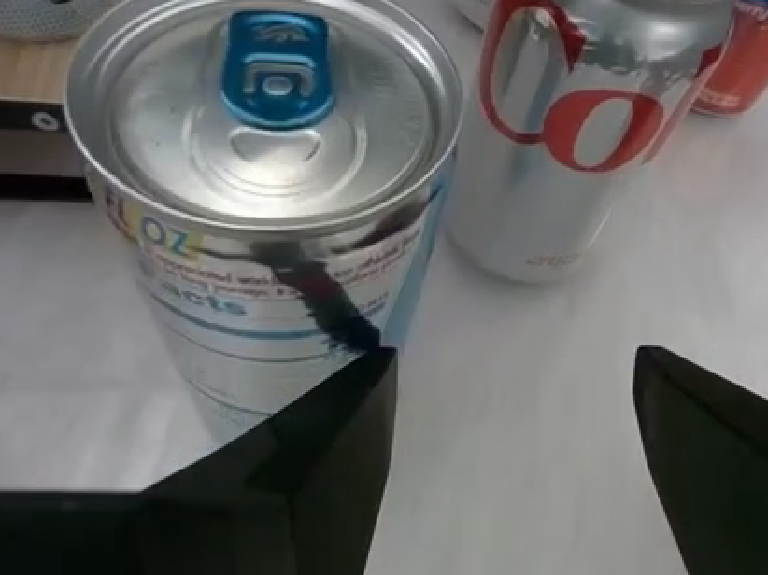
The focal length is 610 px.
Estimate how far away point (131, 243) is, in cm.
8.6
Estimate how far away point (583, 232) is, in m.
0.202
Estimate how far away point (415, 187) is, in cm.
8.6
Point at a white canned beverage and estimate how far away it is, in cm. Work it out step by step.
Pixel: (266, 103)
Opposite edges: (127, 242), (457, 80)
Apparent span = √((457 - 127)² + (242 - 80)²) = 368 px
True span ≈ 5.4 cm
Depth = focal length · true span / apparent span = 610 · 5.4 / 368 = 9.0 cm
